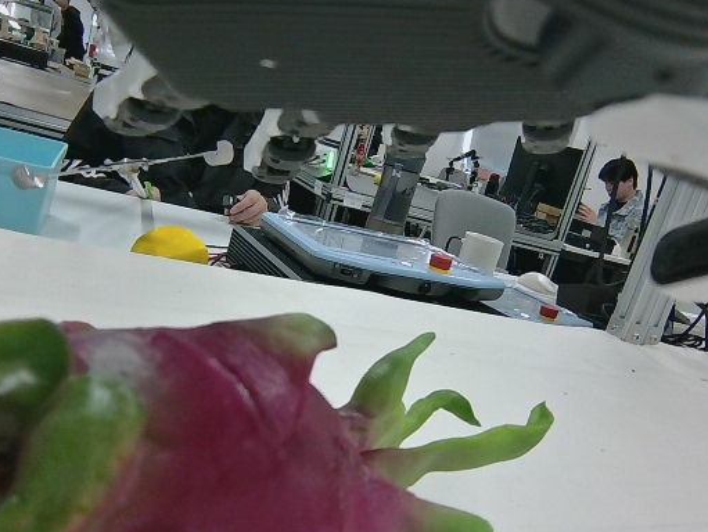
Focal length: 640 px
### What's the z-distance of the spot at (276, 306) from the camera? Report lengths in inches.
21.1 inches

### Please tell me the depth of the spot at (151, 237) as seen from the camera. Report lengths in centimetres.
73.0 centimetres

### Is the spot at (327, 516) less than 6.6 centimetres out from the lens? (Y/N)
N

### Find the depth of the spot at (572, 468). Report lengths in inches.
15.5 inches

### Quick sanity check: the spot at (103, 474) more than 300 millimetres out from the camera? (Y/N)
N

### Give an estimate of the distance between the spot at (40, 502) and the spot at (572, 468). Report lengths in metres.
0.358 metres

